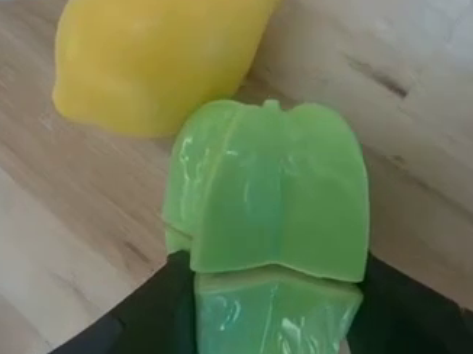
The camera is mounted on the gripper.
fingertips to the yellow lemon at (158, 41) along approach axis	1.0 cm.
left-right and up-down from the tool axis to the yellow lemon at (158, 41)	2.5 cm to the left and 4.9 cm up.
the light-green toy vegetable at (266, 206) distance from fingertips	2.6 cm.
